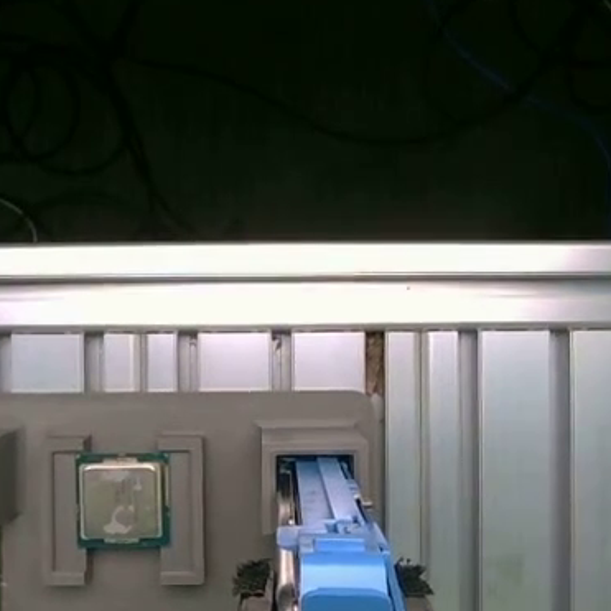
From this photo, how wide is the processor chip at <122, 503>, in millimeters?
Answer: Around 37 mm across.
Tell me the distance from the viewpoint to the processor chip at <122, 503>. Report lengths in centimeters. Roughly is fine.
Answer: Estimated at 26 cm.
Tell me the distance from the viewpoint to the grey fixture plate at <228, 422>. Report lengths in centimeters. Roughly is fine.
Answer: I'd say 27 cm.
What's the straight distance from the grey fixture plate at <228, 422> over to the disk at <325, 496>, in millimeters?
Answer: Looks like 89 mm.
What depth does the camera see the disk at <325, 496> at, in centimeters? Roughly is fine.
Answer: Maybe 19 cm.
